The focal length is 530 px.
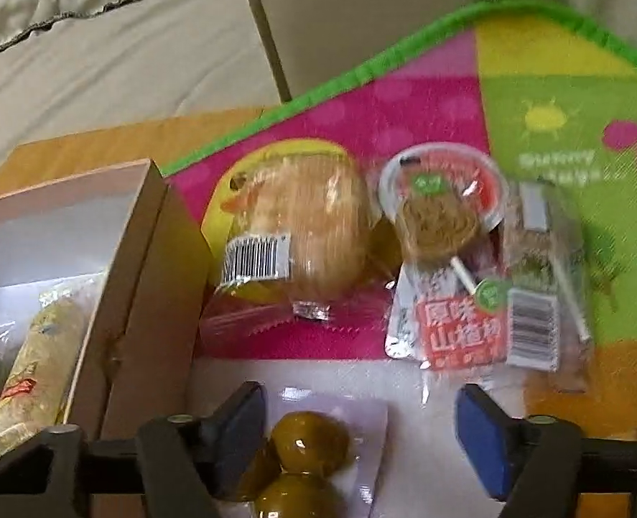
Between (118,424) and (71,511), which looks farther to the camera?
(118,424)

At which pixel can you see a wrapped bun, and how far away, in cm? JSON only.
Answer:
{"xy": [307, 228], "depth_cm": 22.2}

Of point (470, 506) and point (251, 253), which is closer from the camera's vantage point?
point (470, 506)

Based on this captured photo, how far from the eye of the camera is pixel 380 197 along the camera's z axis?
0.246 metres

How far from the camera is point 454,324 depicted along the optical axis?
0.654 ft

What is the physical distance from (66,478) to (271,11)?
318 millimetres

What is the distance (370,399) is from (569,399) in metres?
0.076

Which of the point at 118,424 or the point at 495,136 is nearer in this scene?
the point at 118,424

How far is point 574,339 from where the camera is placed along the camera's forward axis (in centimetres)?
18.3

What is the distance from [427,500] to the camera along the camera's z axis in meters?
0.170

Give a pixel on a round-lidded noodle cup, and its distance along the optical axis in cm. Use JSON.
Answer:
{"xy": [484, 182], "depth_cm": 23.8}

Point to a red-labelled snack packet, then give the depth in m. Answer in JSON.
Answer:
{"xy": [459, 337], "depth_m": 0.197}

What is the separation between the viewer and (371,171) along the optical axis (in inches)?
9.97

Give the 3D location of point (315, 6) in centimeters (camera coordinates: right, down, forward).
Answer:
(-0.4, -15.9, 31.1)

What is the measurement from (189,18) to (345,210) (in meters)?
0.616

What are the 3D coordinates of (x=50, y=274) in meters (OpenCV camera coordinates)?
(-0.157, 0.009, 0.286)

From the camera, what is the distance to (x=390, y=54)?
0.324 m

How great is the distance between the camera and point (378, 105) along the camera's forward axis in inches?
12.63

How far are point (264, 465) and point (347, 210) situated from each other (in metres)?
0.108

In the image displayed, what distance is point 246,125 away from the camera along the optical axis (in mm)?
338
